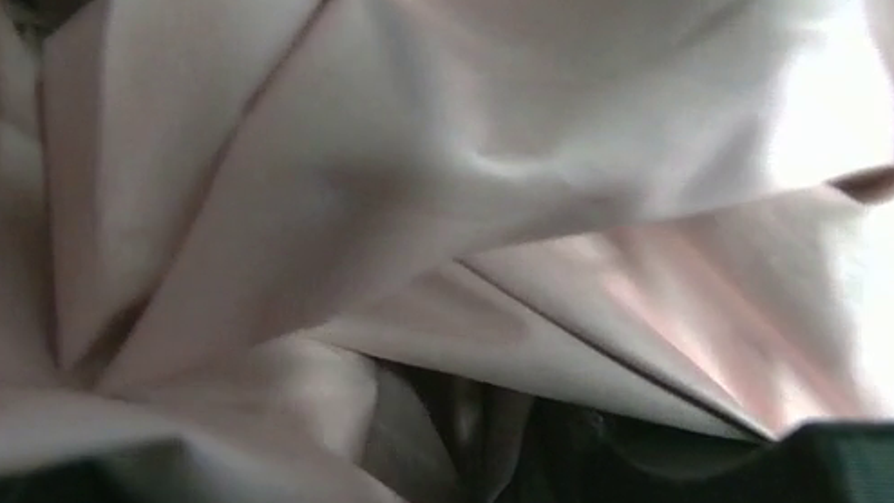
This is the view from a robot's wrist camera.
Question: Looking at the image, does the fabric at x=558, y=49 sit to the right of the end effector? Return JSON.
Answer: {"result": true}

